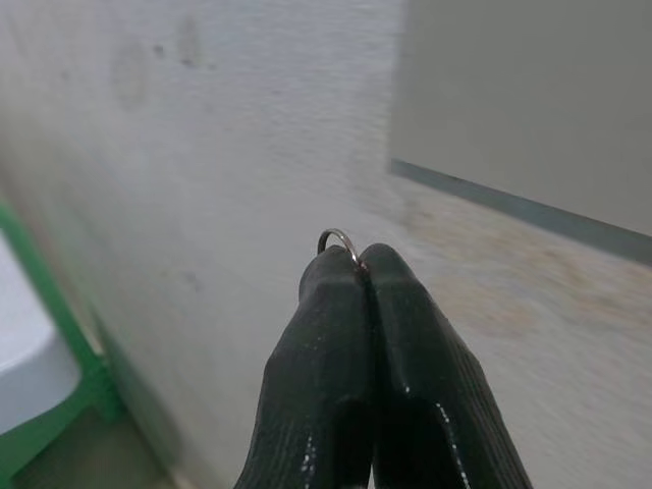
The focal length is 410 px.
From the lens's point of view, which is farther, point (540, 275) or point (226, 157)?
point (226, 157)

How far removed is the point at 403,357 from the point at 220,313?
300 millimetres

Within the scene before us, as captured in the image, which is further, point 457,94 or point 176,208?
point 176,208

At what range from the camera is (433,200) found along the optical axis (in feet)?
0.48

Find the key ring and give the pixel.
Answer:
(339, 241)

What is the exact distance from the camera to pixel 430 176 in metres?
0.14

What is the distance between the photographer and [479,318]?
0.500 ft

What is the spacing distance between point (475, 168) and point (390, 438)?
9.2 cm

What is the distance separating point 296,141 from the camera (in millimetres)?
191

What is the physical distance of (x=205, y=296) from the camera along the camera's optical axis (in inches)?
13.96

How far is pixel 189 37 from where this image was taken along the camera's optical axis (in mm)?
227

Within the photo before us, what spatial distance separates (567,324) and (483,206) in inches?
1.76

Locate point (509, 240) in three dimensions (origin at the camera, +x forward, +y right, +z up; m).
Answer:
(0.132, 0.058, 0.001)

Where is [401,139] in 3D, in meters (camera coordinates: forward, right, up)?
(0.147, 0.026, 0.037)

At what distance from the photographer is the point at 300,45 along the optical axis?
0.551 feet

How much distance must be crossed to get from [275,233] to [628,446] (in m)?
0.17

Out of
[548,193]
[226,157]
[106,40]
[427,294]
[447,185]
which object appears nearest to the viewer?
[427,294]

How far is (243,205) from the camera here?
0.816 ft
